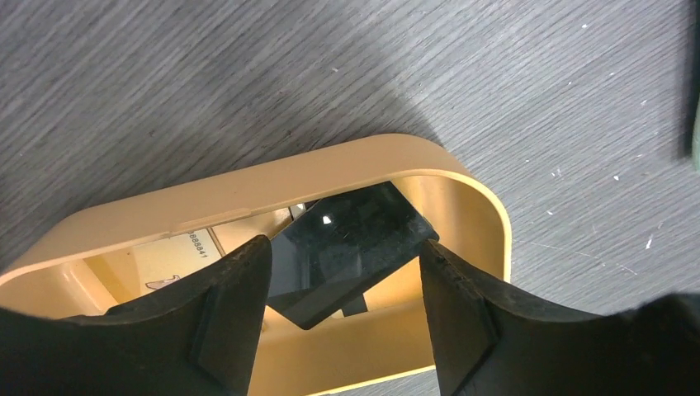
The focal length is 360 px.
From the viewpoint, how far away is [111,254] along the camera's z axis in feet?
0.501

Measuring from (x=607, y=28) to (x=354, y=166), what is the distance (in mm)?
112

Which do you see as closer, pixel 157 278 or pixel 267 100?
pixel 267 100

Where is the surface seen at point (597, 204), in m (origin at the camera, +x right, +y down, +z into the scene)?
(0.125, 0.002, 0.178)

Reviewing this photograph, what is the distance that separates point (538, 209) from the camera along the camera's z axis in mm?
176

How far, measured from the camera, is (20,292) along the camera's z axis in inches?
5.11

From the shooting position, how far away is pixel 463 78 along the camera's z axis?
139 mm

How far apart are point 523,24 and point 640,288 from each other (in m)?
0.184

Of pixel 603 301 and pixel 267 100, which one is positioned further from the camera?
pixel 603 301

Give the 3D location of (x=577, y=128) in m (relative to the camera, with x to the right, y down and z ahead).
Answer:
(0.100, -0.032, 0.155)

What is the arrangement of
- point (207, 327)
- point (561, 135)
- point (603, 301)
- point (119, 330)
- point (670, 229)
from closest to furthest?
1. point (119, 330)
2. point (207, 327)
3. point (561, 135)
4. point (670, 229)
5. point (603, 301)

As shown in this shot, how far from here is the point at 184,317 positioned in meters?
0.072

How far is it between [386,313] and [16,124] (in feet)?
0.567

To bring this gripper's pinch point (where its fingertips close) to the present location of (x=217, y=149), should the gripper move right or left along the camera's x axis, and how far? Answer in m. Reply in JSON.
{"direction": "left", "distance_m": 0.050}

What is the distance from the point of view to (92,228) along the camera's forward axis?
0.123 m

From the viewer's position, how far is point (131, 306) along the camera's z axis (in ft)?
0.254

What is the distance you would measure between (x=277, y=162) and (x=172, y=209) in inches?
1.60

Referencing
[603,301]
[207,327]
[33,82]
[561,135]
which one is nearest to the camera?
[207,327]

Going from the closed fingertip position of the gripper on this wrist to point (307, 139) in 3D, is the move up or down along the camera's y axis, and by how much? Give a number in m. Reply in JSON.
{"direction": "up", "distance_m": 0.042}

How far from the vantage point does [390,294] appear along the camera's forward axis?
18.1 cm

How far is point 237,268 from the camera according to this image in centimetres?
10.5

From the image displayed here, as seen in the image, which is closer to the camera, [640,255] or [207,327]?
[207,327]

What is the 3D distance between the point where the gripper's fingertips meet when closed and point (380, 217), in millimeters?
19

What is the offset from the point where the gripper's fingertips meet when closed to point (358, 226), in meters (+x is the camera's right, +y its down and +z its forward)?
(0.006, -0.007, 0.005)

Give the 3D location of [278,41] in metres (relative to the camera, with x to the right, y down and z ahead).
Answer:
(-0.025, -0.056, 0.125)

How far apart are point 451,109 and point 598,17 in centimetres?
6.3

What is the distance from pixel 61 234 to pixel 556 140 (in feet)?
0.656
